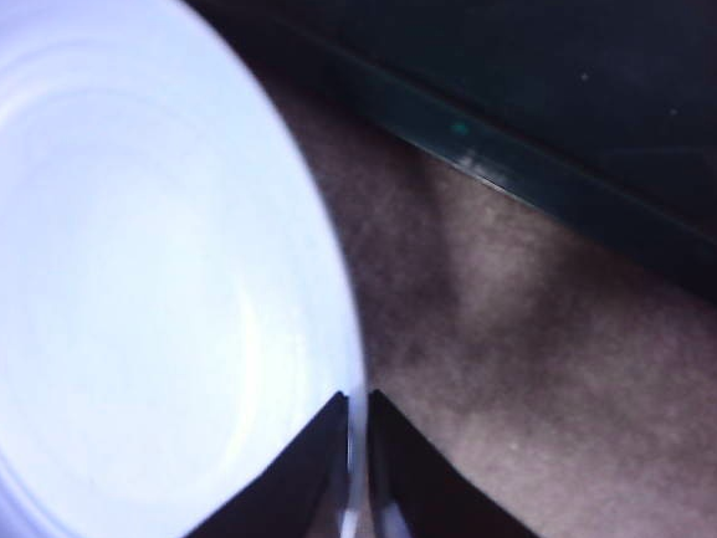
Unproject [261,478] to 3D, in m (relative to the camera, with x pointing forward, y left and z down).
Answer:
(0.083, 0.014, 0.031)

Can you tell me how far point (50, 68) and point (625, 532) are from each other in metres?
0.179

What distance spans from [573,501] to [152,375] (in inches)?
4.41

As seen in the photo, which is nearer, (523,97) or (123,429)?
(523,97)

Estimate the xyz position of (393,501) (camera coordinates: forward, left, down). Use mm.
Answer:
(83, -5, 35)

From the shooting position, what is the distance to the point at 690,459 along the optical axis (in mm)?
108

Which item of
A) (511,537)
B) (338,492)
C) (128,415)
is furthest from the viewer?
(128,415)

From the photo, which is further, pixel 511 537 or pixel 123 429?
pixel 123 429

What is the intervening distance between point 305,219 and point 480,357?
0.052 metres

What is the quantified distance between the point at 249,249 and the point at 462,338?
0.058 m

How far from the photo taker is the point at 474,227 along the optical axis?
0.119 metres

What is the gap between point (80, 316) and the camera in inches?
6.45

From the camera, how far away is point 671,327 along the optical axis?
0.349 feet

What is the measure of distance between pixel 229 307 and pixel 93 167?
0.179 feet

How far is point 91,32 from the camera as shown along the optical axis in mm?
145

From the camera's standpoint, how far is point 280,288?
14.0cm

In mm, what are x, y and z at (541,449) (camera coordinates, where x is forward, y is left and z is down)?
(120, -39, 38)

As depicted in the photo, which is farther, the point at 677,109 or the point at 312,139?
the point at 312,139

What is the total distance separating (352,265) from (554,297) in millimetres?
46

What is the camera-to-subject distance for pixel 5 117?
0.161m

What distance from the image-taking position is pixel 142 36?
0.464 feet

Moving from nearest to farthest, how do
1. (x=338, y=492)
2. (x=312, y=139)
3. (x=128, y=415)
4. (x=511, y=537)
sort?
(x=511, y=537), (x=338, y=492), (x=312, y=139), (x=128, y=415)

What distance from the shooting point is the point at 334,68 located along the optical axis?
0.409ft
